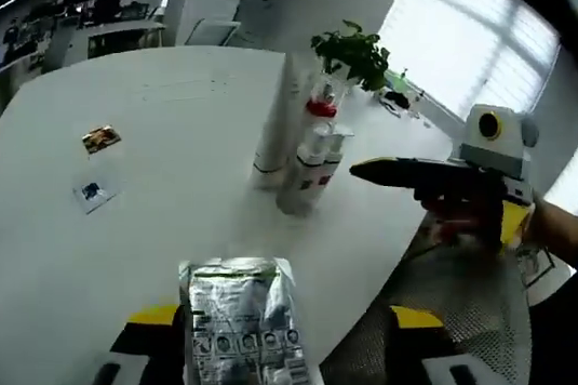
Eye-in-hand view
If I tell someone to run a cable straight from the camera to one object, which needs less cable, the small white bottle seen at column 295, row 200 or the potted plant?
the small white bottle
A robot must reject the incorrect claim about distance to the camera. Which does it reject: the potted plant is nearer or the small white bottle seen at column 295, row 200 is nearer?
the potted plant is nearer
